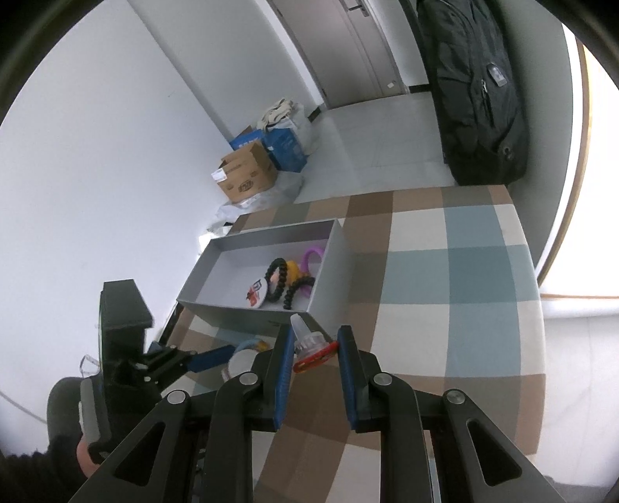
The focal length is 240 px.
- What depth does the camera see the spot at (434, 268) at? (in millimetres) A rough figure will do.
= 207
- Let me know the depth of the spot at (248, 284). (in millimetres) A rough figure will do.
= 307
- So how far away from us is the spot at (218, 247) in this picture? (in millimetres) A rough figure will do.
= 313
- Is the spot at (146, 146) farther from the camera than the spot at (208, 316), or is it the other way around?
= spot at (146, 146)
